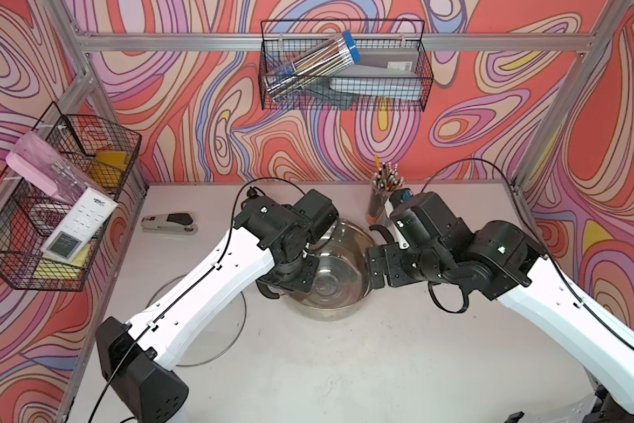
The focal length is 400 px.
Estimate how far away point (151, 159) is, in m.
1.190
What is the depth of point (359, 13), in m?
0.894
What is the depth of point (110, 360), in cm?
43.8
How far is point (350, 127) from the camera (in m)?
1.118
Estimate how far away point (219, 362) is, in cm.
88.9
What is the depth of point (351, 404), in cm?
82.5
